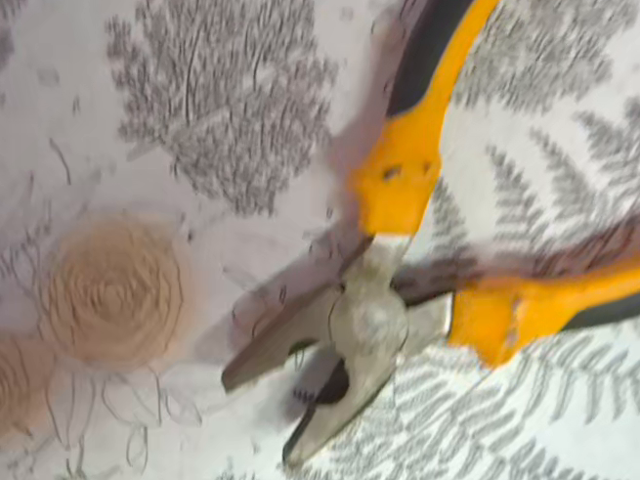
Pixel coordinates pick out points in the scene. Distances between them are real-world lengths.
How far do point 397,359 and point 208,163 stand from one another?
0.069 metres

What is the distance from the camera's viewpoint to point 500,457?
0.183m

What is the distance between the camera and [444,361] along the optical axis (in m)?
0.181

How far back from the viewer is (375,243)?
16.3 cm

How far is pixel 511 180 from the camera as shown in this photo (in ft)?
0.583

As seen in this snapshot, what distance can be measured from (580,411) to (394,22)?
0.112 m

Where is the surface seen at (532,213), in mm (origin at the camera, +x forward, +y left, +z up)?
(179, -58, 7)

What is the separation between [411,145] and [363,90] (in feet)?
0.075

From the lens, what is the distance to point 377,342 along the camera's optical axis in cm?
16.4

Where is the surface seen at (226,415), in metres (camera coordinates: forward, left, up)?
(0.180, 0.025, -0.044)

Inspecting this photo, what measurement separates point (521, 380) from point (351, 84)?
0.293ft

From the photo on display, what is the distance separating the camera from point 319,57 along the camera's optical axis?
0.173 m

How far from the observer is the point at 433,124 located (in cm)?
16.3

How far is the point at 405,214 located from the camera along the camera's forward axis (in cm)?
16.3

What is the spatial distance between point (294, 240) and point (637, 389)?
0.104 m

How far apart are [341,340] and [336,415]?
20mm

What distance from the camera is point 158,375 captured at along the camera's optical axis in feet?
0.584

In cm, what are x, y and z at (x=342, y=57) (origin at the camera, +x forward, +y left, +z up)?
(17.3, -0.6, 4.6)
